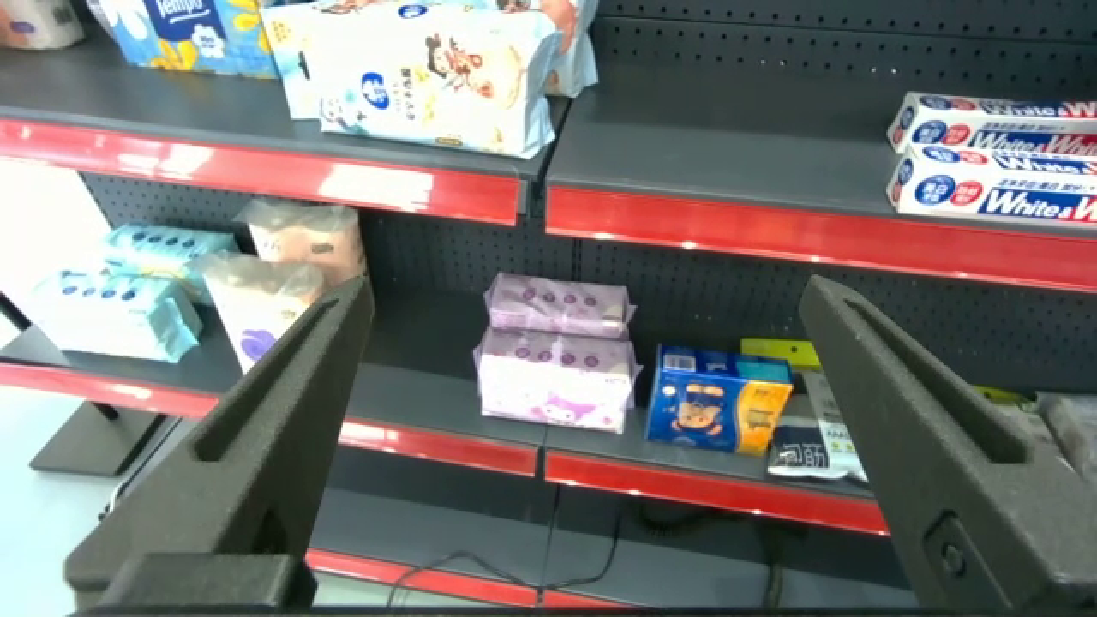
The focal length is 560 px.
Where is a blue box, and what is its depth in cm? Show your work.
Pixel: (703, 395)
Edges: (652, 390), (783, 411)
Size in the image = √((783 − 652)² + (411 − 390)²) = 133 px
Actual size ≈ 16.3 cm
Distance from the camera = focal length × actual size / size in the image = 560 × 16.3 / 133 = 68.6 cm
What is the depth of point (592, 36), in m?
0.661
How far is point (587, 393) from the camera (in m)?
0.728
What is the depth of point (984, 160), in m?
0.428
